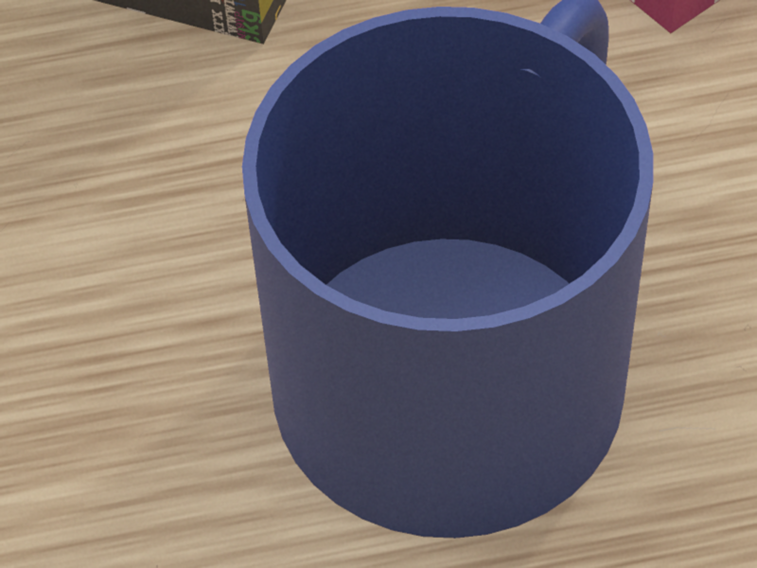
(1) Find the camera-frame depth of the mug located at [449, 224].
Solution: 0.532 m
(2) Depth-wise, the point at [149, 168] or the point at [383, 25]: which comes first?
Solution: The point at [383, 25]
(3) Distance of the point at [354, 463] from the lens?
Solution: 0.474 m
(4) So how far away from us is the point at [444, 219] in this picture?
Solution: 0.530 m
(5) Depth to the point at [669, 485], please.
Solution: 0.498 m
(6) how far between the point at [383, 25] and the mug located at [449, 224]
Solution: 0.082 m
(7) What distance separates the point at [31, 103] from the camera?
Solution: 0.573 m
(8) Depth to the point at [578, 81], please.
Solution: 0.465 m
